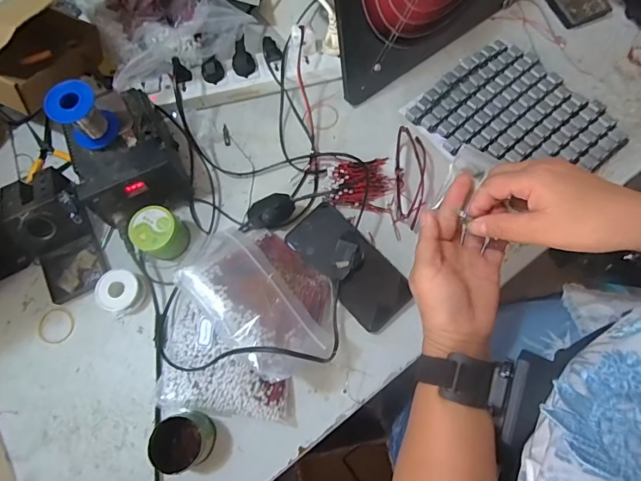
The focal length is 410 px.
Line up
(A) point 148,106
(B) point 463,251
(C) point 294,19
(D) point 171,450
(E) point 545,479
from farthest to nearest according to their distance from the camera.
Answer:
(C) point 294,19 > (A) point 148,106 > (D) point 171,450 > (B) point 463,251 > (E) point 545,479

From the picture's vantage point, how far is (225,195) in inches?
22.44

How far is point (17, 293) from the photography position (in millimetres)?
539

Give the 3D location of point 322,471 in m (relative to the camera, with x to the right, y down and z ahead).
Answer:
(0.004, 0.520, 0.927)

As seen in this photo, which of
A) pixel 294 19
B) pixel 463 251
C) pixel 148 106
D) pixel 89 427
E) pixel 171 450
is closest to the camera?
pixel 463 251

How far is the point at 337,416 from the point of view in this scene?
0.48 m

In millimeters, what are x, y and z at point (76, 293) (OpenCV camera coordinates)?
(-311, 67, 526)

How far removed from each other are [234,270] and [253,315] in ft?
0.18

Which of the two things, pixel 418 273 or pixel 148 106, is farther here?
pixel 148 106

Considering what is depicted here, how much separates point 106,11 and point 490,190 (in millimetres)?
613

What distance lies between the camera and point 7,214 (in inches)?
19.77

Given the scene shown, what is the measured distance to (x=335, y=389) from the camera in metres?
0.49

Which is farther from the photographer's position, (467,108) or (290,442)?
(467,108)

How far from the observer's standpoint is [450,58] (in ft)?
2.04

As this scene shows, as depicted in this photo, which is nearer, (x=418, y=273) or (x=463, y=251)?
(x=418, y=273)

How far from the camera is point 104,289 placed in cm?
51.1

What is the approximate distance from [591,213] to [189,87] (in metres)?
0.53

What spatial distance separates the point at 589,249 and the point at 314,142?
1.265ft

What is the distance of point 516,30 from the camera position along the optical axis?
62.8cm

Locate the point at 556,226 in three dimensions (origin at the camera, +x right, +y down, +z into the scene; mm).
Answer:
(173, -11, 301)

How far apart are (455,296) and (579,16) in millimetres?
567

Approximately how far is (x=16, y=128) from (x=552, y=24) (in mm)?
827

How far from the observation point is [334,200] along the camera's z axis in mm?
553
